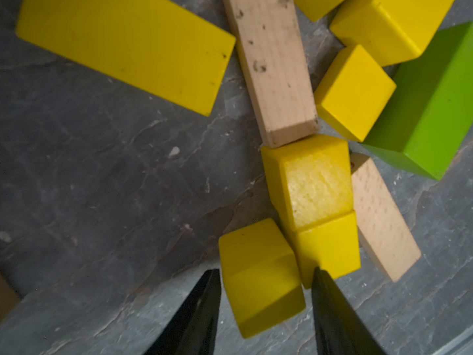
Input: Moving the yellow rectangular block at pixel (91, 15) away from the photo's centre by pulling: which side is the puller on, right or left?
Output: Left.
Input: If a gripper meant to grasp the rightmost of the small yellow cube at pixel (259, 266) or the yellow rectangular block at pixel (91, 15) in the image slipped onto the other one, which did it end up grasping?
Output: The yellow rectangular block.
